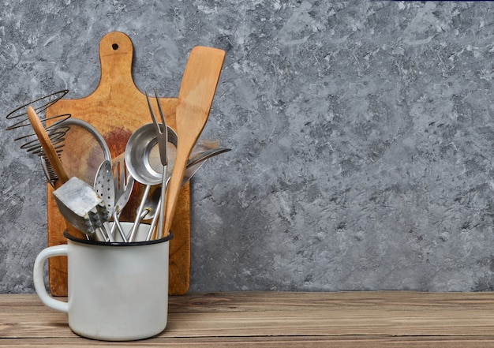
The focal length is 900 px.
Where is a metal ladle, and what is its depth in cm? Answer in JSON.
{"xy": [147, 162], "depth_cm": 117.6}
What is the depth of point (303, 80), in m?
1.231
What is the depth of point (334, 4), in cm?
123.0
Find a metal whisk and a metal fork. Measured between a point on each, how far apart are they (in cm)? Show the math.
Metal whisk: pixel (50, 129), depth ≈ 113.5 cm
Metal fork: pixel (162, 155), depth ≈ 108.8 cm
Difference across the image ≈ 14.8 cm
Depth difference = 113.5 - 108.8 = 4.7 cm
Straight-line distance = sqrt(difference across the image^2 + depth difference^2) = sqrt(14.8^2 + 4.7^2) = 15.5 cm
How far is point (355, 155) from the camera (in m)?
1.245
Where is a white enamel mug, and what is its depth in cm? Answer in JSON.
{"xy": [112, 286], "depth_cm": 103.9}
